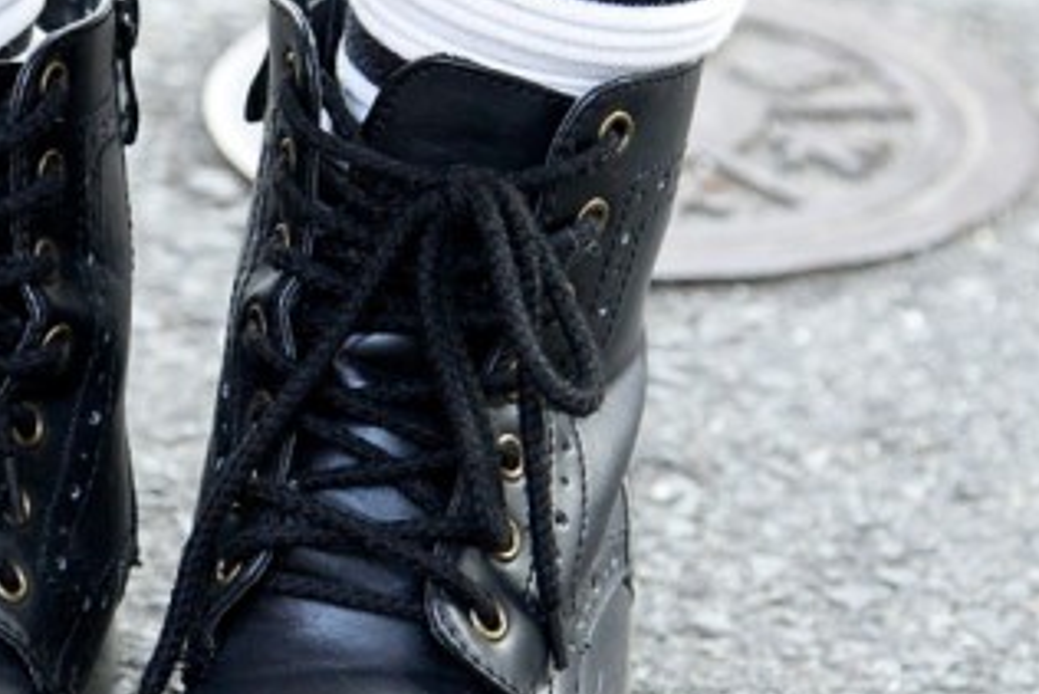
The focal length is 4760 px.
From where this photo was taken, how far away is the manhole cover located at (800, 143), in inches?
Looks like 51.1 inches.
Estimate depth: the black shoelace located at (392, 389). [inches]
Maybe 37.6 inches.
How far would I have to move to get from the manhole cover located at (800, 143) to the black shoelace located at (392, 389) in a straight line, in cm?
Straight line: 37.3 centimetres.
